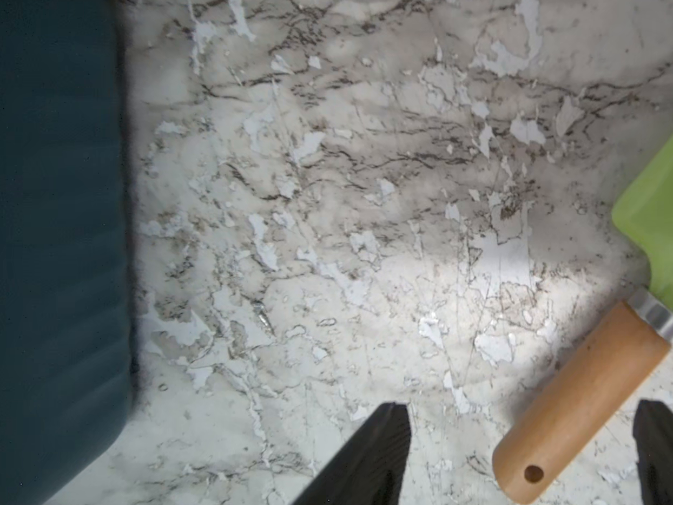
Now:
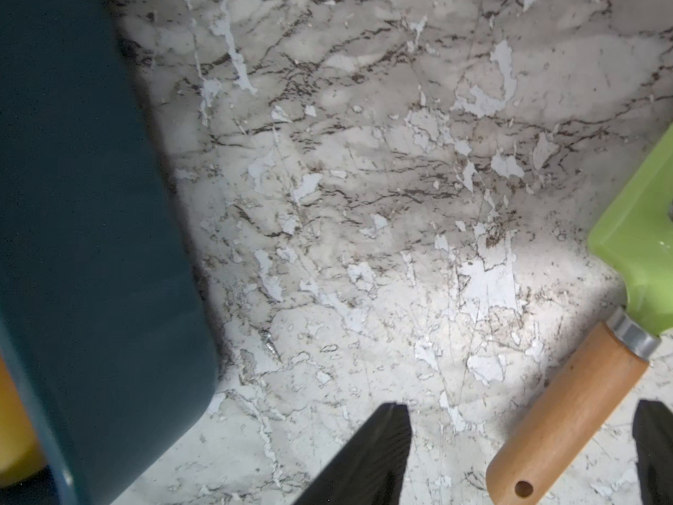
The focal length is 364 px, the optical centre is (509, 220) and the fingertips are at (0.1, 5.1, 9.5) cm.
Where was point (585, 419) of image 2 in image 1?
[601, 402]
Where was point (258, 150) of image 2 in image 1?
[255, 103]
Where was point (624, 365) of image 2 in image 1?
[647, 346]
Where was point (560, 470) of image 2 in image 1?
[573, 454]
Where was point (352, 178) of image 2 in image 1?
[358, 139]
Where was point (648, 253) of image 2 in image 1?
out of view
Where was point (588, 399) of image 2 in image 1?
[606, 381]
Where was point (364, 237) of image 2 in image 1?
[369, 204]
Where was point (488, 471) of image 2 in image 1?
[494, 455]
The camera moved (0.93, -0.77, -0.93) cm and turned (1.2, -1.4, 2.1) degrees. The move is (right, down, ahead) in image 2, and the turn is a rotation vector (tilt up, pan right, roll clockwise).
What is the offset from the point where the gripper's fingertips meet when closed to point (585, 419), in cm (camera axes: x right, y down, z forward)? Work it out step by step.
Same point in image 1: (601, 402)
Lens distortion: small
Without the rotation = (601, 402) rotated by (-1.2, 1.4, -2.1) degrees = (618, 409)
Shift in x = 618 - 585 = 33 px
Pixels from centre = 618 - 509 = 109 px
Depth = (focal length * move right - pixels from centre * move ahead) / shift = (364 * 0.93 - 109 * (-0.93)) / 33 = (338.52 - (-101.37)) / 33 = 439.89 / 33 = 13.3 cm
Right of the camera ≈ 2.8 cm
Down from the camera ≈ 6.8 cm
Offset = (right, down, depth) - fingertips = (2.8, 6.8, 13.3) - (0.1, 5.1, 9.5) = (2.7, 1.7, 3.8) cm
Between the fingers? no
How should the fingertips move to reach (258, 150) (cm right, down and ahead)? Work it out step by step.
Same point in image 1: (255, 103)
Lens distortion: small, but non-square pixels can throw off triangulation
Depth by eye ≈ 14.8 cm
Right of the camera ≈ -10.3 cm
Down from the camera ≈ -2.7 cm
Offset = (right, down, depth) - fingertips = (-10.3, -2.7, 14.8) - (0.1, 5.1, 9.5) = (-10.4, -7.8, 5.3) cm
Between the fingers? no
